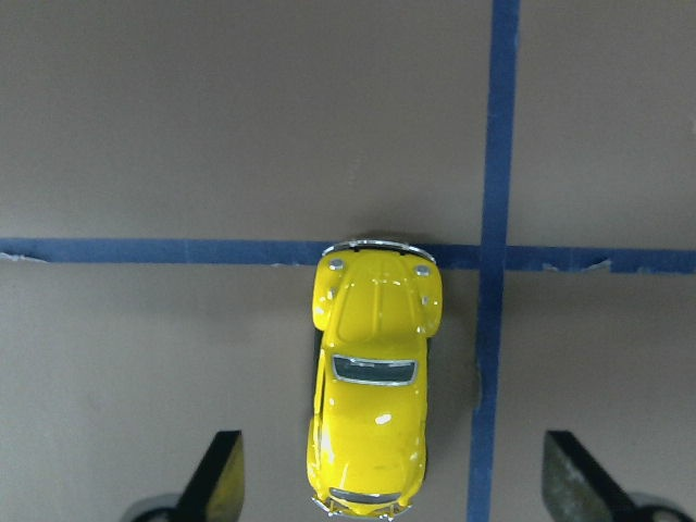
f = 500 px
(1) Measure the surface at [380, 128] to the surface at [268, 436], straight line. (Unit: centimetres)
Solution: 13.6 cm
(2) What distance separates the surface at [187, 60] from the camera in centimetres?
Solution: 18.8 cm
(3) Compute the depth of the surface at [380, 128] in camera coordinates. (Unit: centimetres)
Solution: 19.1 cm
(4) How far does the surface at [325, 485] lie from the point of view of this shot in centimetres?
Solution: 18.3 cm
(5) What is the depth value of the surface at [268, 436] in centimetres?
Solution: 21.6 cm
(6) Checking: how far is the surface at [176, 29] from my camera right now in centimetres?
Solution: 18.6 cm
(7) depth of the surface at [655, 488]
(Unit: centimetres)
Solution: 21.7 cm
